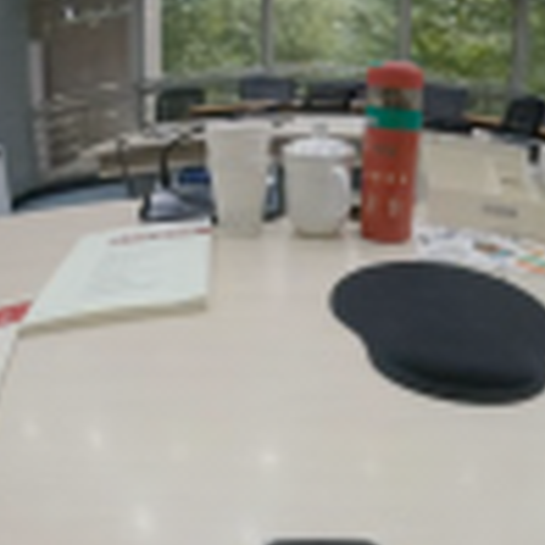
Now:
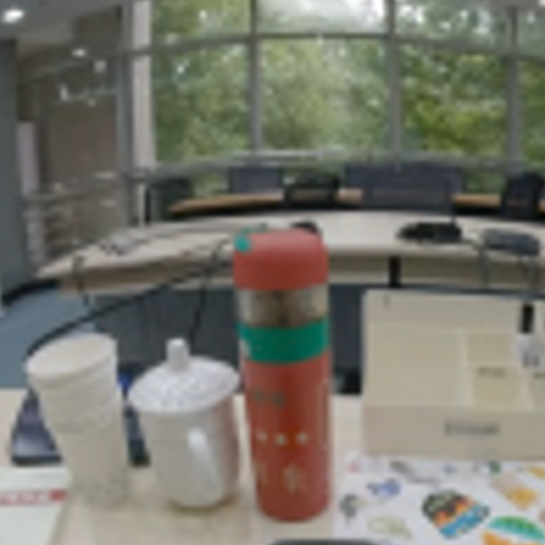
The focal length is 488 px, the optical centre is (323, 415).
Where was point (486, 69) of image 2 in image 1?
[495, 6]
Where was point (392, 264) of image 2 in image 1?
hidden
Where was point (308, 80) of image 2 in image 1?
[312, 5]
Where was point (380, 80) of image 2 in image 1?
[388, 9]
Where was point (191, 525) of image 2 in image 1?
[314, 244]
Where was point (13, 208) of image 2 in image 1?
[23, 118]
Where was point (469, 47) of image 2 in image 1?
out of view
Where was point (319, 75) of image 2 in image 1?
[324, 0]
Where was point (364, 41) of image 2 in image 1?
out of view
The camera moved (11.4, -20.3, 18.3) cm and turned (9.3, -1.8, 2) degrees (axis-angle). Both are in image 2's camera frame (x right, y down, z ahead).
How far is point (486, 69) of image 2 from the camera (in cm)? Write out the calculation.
Match in image 1: (495, 6)
Lens distortion: too large to triangulate
Estimated depth ≈ 385.3 cm
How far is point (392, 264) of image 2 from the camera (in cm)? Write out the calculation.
Match in image 1: hidden, so can't triangulate
Estimated depth ≈ 144.2 cm
